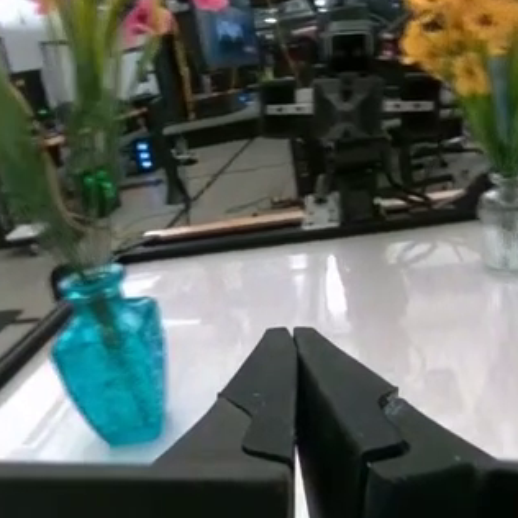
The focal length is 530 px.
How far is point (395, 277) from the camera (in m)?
0.573
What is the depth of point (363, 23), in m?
0.543
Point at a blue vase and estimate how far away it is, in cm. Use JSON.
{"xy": [107, 356], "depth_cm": 37.4}
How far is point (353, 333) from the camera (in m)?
0.483
